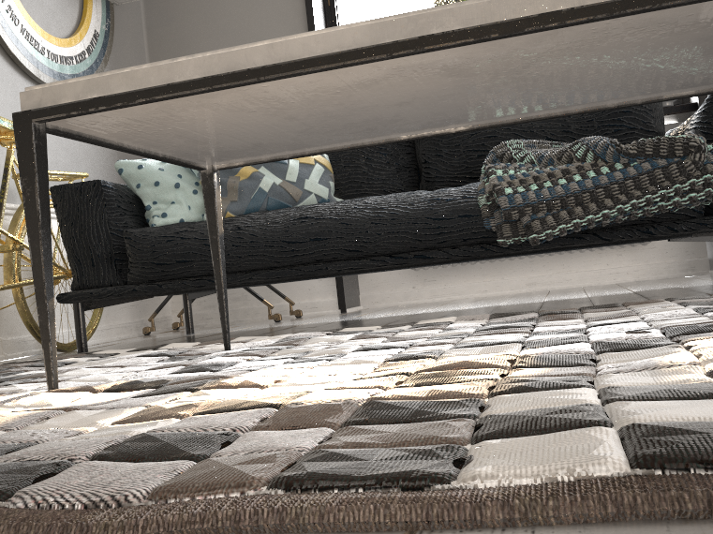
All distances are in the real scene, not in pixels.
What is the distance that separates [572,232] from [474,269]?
2012 millimetres

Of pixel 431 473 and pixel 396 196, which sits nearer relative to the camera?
pixel 431 473

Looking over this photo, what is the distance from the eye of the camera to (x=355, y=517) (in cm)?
46

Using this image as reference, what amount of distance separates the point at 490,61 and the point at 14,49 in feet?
8.64

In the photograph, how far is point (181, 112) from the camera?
138 cm

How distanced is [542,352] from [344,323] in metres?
1.93

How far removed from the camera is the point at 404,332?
1.87 m

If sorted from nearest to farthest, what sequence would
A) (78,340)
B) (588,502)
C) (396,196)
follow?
(588,502) < (396,196) < (78,340)

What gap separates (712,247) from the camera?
391cm

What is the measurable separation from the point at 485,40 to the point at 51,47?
2933 millimetres

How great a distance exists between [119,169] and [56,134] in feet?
4.89

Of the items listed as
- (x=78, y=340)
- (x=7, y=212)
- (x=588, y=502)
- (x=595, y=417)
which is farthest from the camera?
(x=7, y=212)

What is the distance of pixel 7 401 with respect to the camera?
120 centimetres

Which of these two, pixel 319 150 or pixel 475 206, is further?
pixel 475 206

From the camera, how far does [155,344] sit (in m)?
2.98

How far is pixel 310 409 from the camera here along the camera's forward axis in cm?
79

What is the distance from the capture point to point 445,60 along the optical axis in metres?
1.24

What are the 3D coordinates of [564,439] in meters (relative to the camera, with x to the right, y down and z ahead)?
(0.13, 0.11, 0.54)

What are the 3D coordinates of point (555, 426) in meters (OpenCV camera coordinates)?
(0.14, 0.11, 0.58)

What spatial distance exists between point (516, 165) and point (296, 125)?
1.07 m

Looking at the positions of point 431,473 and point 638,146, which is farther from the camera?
point 638,146

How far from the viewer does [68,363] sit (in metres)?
2.06

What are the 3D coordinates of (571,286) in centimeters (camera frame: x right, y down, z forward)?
(108, 10, 420)
